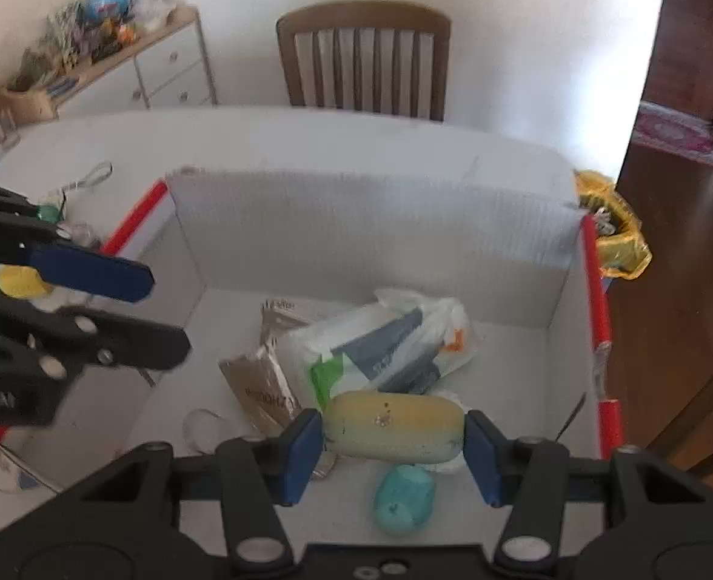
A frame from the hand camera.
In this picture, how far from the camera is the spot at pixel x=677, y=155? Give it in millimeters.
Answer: 1910 millimeters.
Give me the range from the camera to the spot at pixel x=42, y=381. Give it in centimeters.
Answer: 9.2 centimeters.
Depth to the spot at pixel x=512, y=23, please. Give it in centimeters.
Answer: 95.7 centimeters.
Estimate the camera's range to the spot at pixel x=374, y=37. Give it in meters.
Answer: 1.045 meters.
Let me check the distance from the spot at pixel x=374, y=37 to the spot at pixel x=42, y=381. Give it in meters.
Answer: 1.176 meters.
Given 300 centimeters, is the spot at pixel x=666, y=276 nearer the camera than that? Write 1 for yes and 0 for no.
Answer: 1
